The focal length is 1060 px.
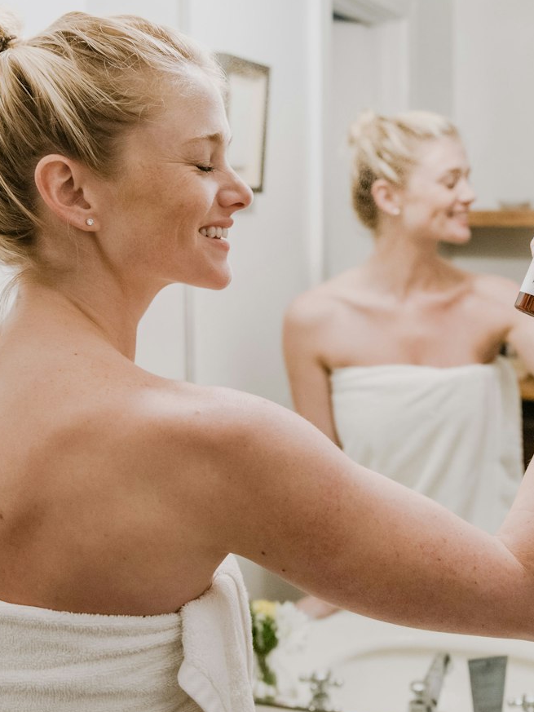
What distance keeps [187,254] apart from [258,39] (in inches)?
26.3

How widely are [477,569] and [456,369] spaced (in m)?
0.62

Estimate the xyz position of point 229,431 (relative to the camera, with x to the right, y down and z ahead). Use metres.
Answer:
(-0.03, 0.05, 0.77)

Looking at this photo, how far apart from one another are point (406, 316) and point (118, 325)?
1.97 feet

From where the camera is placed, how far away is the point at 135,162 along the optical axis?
0.86 meters

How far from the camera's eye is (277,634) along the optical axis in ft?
4.93

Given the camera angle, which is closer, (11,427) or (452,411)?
(11,427)

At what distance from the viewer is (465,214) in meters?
1.37

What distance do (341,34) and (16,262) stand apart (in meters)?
0.68

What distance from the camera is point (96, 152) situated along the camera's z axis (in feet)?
2.80

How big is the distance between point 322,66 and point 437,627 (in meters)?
0.86

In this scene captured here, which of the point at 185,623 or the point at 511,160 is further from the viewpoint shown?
the point at 511,160

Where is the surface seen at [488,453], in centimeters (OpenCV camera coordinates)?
(29, 13, 138)

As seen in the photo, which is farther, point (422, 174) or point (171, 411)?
point (422, 174)

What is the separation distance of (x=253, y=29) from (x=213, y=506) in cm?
89

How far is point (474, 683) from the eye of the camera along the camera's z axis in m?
1.41

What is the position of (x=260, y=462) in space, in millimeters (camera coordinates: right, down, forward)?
(-5, 77, 768)

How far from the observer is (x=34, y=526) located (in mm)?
778

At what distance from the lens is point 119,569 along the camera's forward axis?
78cm

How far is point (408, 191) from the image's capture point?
55.3 inches

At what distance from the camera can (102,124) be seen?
85 cm
